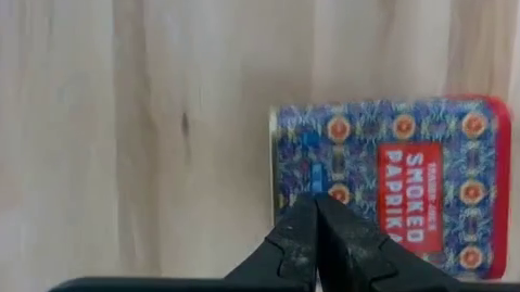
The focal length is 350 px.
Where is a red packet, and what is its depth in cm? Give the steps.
Location: (407, 159)
Endpoints: (274, 187), (508, 187)
Size in pixels = 508 − 274 = 234 px
True size ≈ 7.8 cm
Depth = focal length × true size ÷ size in pixels = 350 × 7.8 ÷ 234 = 11.7 cm
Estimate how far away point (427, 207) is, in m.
0.116
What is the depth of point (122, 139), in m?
0.157
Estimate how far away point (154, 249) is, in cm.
16.4
